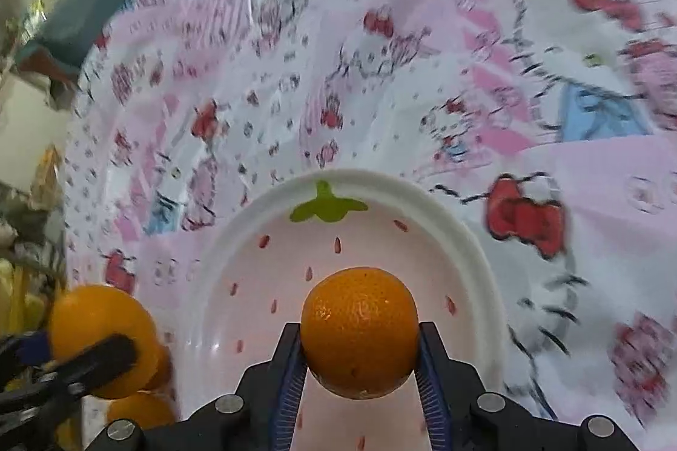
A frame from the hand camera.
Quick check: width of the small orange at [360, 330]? 4 centimeters.
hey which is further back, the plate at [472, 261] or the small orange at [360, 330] The plate.
